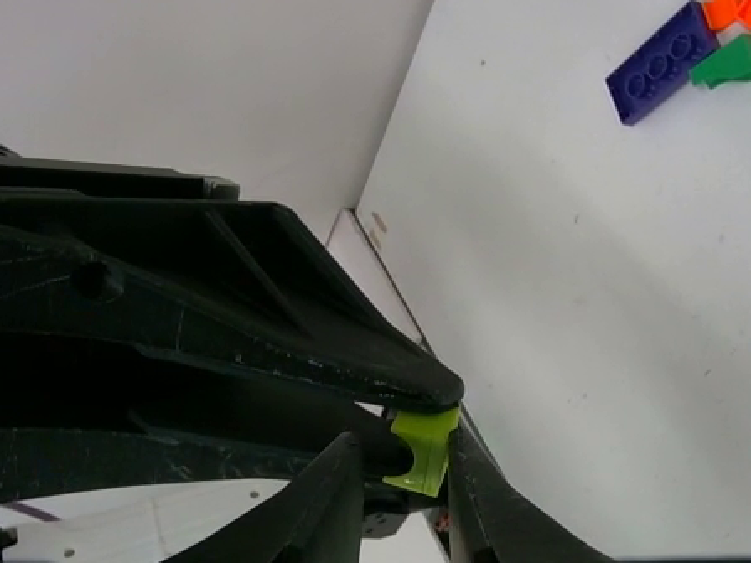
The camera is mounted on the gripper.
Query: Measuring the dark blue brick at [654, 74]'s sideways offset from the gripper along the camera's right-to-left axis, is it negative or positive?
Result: negative
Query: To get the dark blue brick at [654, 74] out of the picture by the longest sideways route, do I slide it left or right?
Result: left
